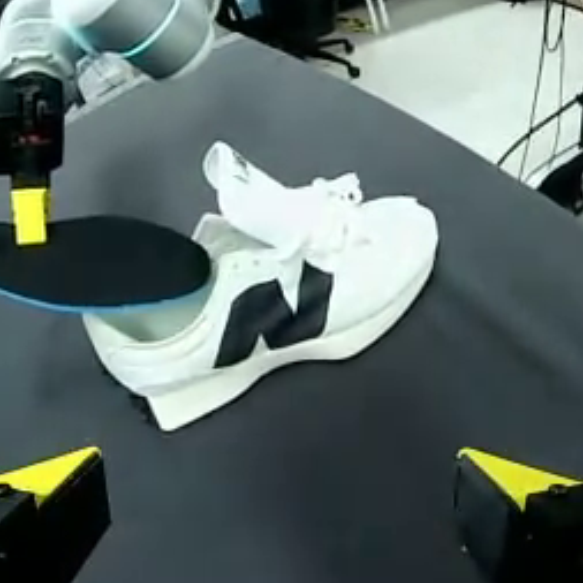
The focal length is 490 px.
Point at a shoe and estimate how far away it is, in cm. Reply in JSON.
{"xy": [323, 268], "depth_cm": 35.6}
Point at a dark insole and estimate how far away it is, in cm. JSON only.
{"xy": [104, 263], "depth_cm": 31.4}
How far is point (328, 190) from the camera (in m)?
0.377
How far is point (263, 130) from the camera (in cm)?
67.3
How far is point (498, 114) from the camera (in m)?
1.932
